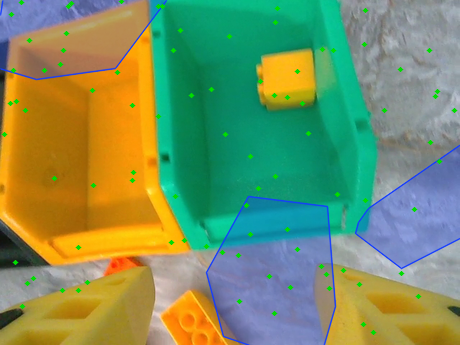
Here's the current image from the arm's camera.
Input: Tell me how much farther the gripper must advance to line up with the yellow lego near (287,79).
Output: around 15.1cm
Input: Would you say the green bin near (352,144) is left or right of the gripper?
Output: right
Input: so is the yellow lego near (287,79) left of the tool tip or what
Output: no
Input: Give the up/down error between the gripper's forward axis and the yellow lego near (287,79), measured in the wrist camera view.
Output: up by 4.6cm
